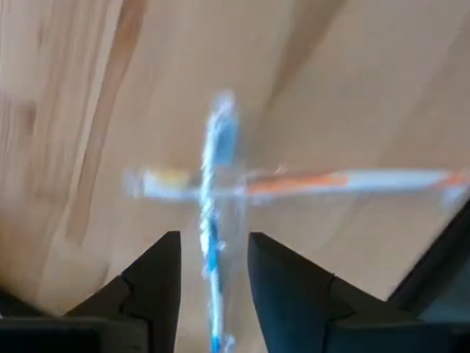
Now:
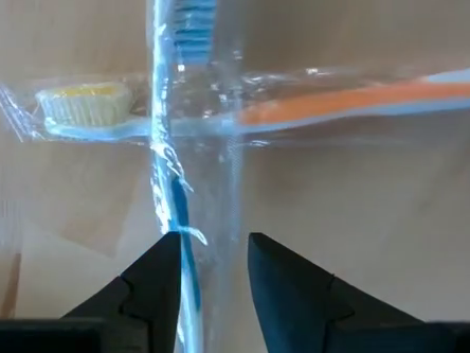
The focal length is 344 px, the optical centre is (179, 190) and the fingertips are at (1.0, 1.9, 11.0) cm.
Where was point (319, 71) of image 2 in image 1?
[283, 169]
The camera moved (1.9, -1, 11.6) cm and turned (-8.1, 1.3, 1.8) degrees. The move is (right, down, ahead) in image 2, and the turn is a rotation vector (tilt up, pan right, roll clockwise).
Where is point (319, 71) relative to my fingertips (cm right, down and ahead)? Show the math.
Match in image 1: (283, 169)
Lens distortion: small
Corrected for the turn = (283, 169) rotated by (8.1, -1.3, -1.8) degrees = (275, 117)
Shift in y = 117 − 71 = 46 px
Pixels from centre = 117 − 190 = -73 px
Depth = (focal length × move down − pixels from centre × move ahead) / shift = (344 × (-1) − (-73) × 11.6) / 46 = (-344 − (-846.8)) / 46 = 502.8 / 46 = 10.9 cm
Right of the camera = (x − centre x) × depth / focal length = (319 − 179) × 10.9 / 344 = 4.4 cm
Down from the camera = (y − centre y) × depth / focal length = (71 − 190) × 10.9 / 344 = -3.8 cm
From the fingertips = (right, down, depth) − fingertips = (4.4, -3.8, 10.9) − (1.0, 1.9, 11.0) = (3.4, -5.7, -0.1) cm
Would closing now pinch that exact spot? no
